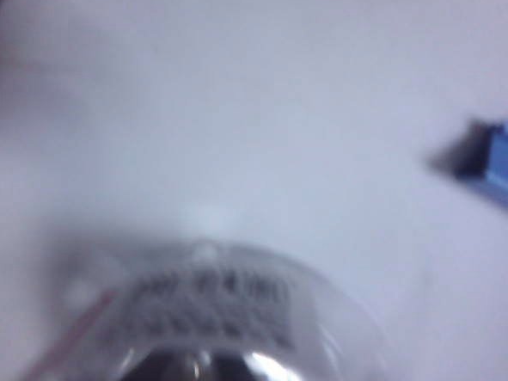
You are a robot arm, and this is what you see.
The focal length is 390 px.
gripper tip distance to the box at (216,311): 6 millimeters
